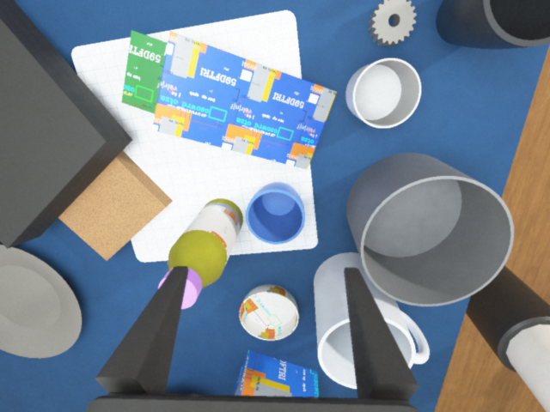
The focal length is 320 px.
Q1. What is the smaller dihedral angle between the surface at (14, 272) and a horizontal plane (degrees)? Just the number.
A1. 0

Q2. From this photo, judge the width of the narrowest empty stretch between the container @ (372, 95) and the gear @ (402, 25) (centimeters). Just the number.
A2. 1.5

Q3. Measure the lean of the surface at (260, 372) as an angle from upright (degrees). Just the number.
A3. 0

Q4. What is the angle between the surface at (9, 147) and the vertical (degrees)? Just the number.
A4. 81

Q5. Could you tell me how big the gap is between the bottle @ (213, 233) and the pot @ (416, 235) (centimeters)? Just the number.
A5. 11.9

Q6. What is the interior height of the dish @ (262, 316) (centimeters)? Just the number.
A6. 1.9

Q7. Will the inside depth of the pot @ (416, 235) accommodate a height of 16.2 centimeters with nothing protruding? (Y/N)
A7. N

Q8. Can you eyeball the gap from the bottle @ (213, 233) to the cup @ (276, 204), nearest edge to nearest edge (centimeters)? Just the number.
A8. 1.7

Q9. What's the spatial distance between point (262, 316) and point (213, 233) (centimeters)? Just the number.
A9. 18.2

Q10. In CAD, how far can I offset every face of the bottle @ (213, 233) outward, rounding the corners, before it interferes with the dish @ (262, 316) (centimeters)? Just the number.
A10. 7.3

